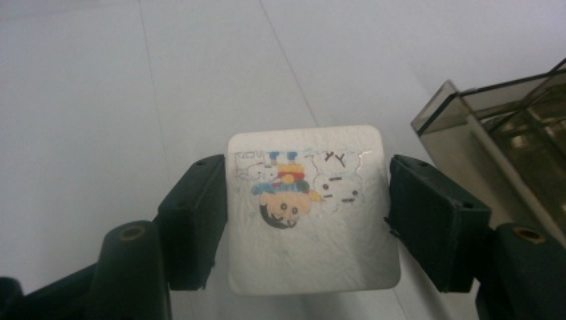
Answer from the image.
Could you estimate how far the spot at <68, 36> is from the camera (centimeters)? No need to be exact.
20 centimeters.
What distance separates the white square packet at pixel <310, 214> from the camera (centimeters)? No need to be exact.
8 centimeters.
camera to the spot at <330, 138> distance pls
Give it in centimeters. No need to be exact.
9 centimeters.
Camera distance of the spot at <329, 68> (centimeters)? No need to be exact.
20 centimeters.
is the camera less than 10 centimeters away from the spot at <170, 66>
No.
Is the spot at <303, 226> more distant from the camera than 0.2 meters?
No.
